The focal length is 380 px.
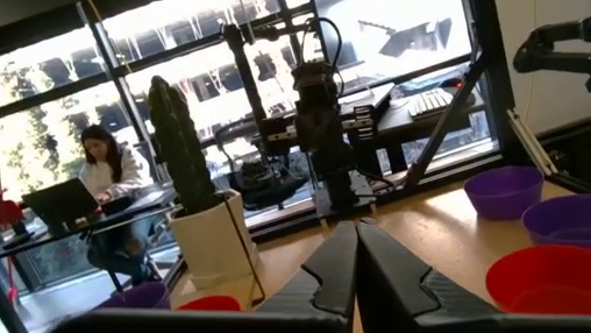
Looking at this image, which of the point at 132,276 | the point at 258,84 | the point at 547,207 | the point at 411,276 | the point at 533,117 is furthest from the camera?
the point at 132,276

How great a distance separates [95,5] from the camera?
3.287 meters

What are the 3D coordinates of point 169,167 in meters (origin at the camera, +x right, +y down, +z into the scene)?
(-0.212, 0.001, 0.652)

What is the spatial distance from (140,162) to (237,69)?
169.5 centimetres

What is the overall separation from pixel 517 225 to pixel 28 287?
4227mm

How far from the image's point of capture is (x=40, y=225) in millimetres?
2383

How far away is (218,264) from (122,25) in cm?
339.6

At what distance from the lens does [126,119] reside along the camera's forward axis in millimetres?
3532

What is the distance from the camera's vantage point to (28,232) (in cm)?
231.0

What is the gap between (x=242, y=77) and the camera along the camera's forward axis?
1418 mm

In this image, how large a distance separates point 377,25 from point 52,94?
296.1 centimetres

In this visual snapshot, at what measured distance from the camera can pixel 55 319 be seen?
9.466ft

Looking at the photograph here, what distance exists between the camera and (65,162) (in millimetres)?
3626

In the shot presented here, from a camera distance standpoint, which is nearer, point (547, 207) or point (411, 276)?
point (411, 276)

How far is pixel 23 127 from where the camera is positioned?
3580mm

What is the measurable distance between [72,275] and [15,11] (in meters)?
2.256

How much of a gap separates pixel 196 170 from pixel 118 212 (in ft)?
5.648

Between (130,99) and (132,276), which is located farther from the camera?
(130,99)

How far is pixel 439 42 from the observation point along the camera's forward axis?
324.5cm

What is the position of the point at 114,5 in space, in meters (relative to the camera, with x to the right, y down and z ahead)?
(-1.529, -1.366, 3.295)

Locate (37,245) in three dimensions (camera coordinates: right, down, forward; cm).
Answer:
(-133.4, 40.9, 202.8)

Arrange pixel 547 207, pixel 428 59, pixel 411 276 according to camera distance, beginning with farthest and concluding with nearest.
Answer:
1. pixel 428 59
2. pixel 547 207
3. pixel 411 276

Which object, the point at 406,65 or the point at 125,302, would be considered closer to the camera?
the point at 125,302
